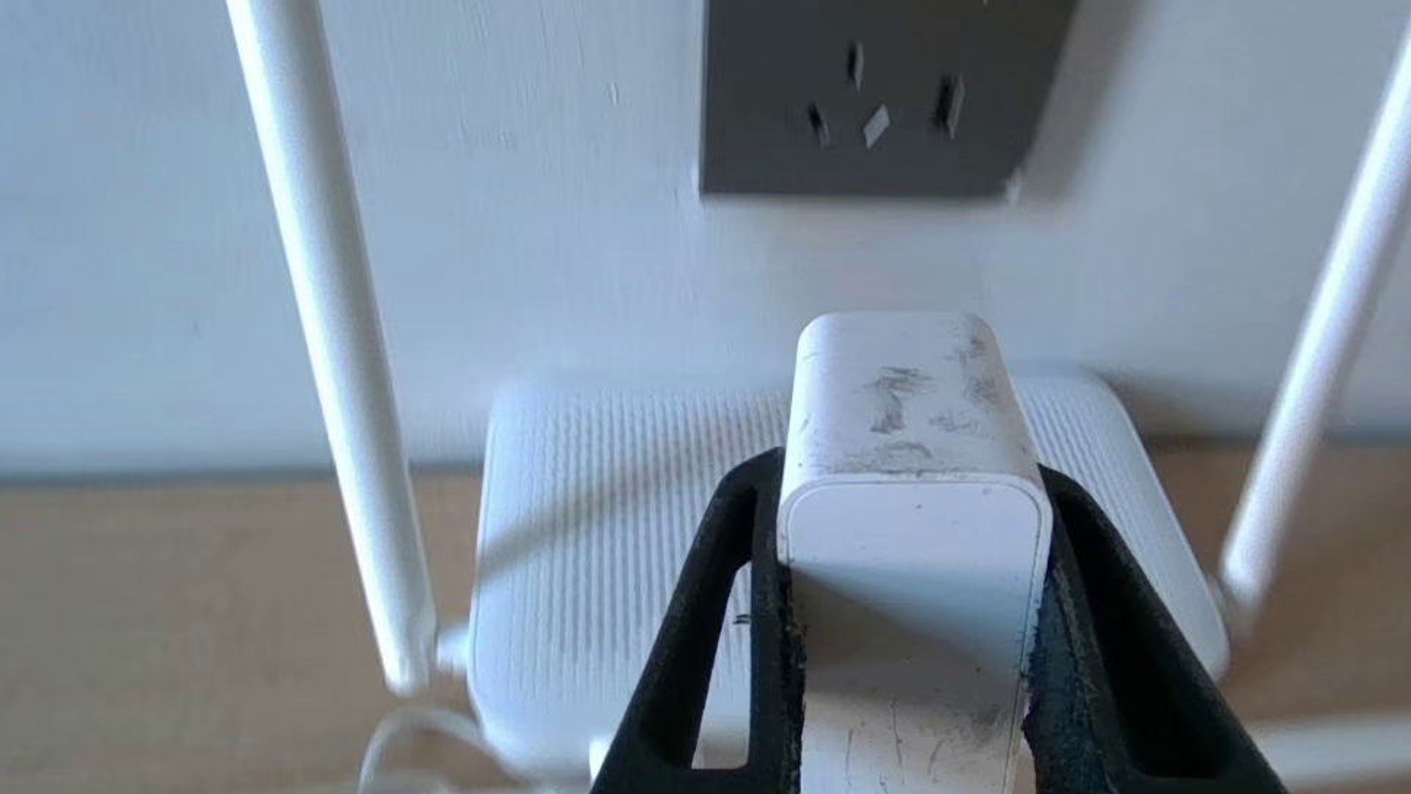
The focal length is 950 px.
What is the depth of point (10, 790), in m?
0.25
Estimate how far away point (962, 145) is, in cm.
25.7
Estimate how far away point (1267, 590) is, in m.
0.30
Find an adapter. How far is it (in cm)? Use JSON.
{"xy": [908, 572], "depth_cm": 10.5}
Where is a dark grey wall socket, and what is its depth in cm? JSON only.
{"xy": [876, 91], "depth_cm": 24.1}
